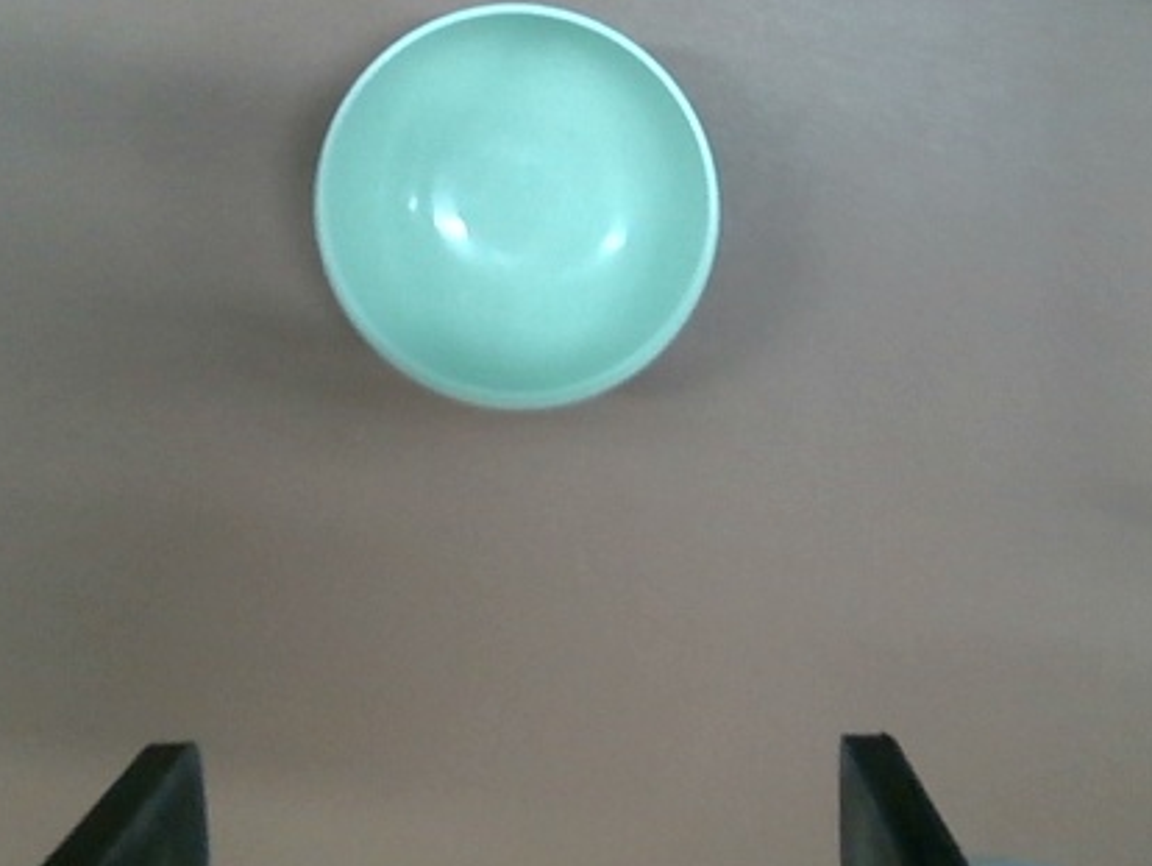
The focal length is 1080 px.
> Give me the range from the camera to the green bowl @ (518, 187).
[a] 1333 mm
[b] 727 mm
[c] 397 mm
c
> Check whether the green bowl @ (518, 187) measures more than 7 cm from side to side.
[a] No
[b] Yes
b
